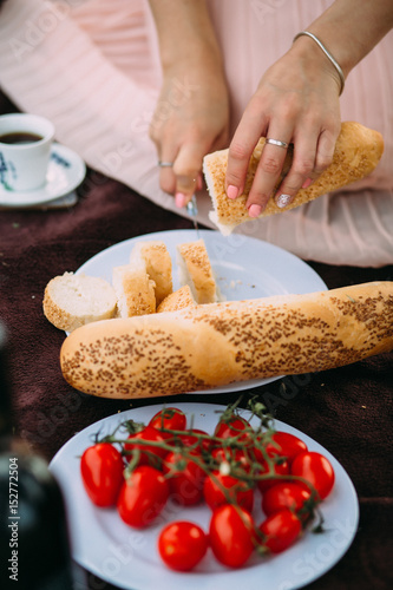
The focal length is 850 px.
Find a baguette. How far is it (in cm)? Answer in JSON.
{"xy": [333, 178], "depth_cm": 83.9}
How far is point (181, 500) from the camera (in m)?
0.633
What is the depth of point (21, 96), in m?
1.094
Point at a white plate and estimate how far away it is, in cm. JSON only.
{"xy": [230, 270], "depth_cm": 84.8}
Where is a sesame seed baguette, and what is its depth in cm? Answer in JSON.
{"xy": [228, 341], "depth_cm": 70.7}
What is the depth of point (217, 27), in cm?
101.0
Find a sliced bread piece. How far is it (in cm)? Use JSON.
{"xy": [78, 301], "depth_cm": 77.0}
